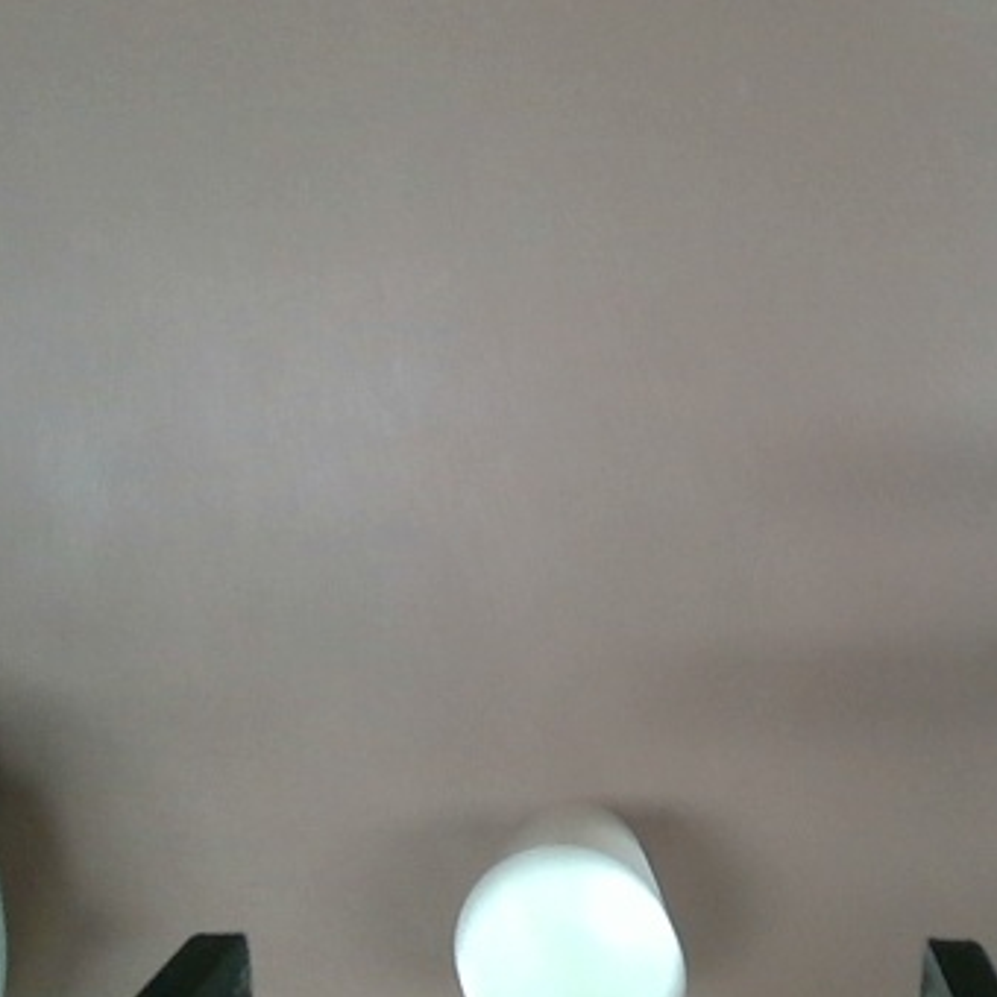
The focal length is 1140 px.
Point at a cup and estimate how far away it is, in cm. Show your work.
Pixel: (564, 960)
Edge pixels: (460, 990), (667, 914)
Span in the image = √((667 - 460)² + (990 - 914)²) = 221 px
Physical span ≈ 7.6 cm
Depth = focal length × physical span / span in the image = 1140 × 7.6 / 221 = 39.2 cm
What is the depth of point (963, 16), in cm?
44.5
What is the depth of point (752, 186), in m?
0.451
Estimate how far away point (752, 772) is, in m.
0.476
